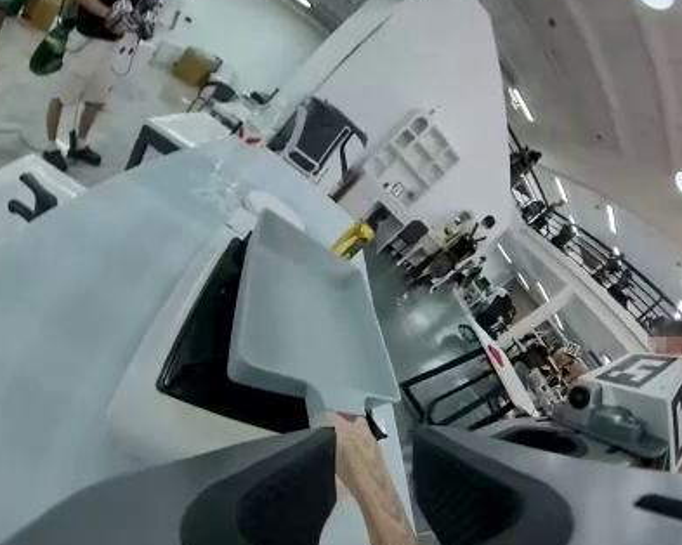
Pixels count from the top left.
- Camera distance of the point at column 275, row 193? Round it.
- It's about 29 inches away.
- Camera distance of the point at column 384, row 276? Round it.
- It's about 140 inches away.
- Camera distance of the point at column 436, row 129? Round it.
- It's about 130 inches away.
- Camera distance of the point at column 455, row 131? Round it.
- It's about 135 inches away.
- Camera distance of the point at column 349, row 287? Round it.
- It's about 14 inches away.
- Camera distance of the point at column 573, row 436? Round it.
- It's about 4 inches away.
